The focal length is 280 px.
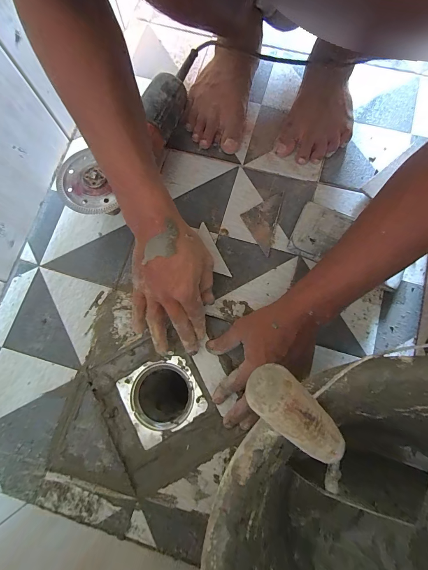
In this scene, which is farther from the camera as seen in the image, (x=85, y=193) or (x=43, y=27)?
(x=85, y=193)

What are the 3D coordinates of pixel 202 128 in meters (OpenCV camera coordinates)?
(-0.019, -0.257, 0.460)

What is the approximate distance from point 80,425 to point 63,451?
0.121ft

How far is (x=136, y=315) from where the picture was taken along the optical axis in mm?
353

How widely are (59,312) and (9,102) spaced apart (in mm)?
275

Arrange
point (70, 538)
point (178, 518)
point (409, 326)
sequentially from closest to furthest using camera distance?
point (70, 538)
point (178, 518)
point (409, 326)

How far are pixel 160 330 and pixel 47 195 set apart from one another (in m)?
0.30

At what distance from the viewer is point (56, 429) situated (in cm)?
37.7

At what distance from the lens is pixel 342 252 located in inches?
11.44

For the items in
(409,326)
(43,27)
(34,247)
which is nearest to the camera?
(43,27)

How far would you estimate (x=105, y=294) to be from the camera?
417 millimetres

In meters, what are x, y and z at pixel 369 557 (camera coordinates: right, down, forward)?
(0.171, 0.298, 0.307)

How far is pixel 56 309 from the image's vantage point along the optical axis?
0.41 metres

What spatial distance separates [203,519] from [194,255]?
0.32m

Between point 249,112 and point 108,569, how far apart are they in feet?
2.12

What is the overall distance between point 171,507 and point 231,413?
0.14 metres

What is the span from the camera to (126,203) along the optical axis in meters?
0.30

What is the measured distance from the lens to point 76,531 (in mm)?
319

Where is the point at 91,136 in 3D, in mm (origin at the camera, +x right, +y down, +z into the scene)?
(-125, -152, 287)

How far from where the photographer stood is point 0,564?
0.890 ft

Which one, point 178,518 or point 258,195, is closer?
point 178,518

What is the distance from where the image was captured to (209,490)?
35.5 centimetres
